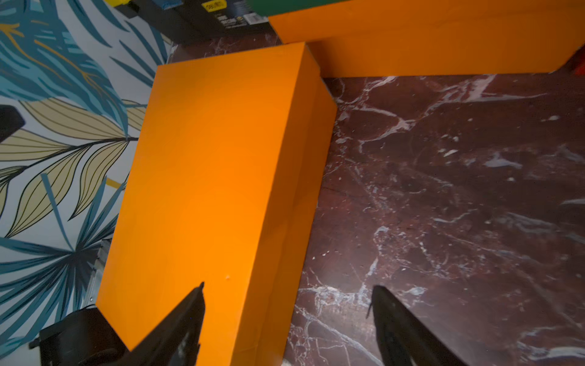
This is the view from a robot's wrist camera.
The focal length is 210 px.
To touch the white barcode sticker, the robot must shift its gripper 2.5 inches left, 6.2 inches up and 13.9 inches forward.
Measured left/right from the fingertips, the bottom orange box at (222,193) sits 2.6 inches left.
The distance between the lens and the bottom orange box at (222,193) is 8.0 inches.
